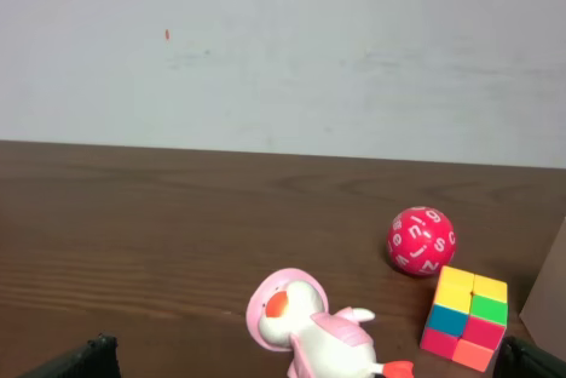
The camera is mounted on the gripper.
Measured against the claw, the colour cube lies right.
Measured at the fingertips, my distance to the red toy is 272 millimetres.
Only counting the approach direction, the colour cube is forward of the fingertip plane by 144 millimetres.
